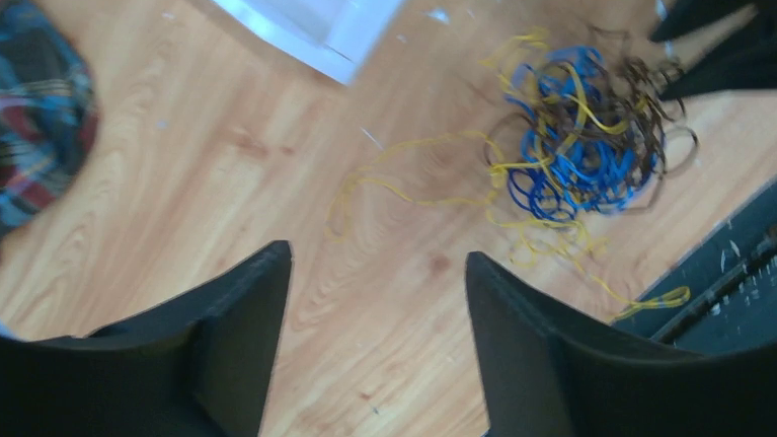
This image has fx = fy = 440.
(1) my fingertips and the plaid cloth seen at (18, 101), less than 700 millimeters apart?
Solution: Yes.
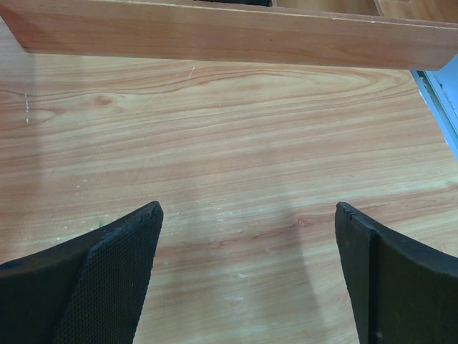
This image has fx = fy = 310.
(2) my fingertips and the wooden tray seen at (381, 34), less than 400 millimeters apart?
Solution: Yes.
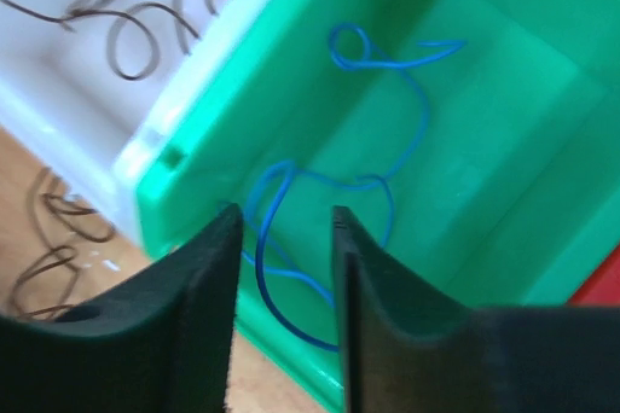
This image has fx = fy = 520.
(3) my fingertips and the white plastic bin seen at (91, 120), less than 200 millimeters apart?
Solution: Yes.
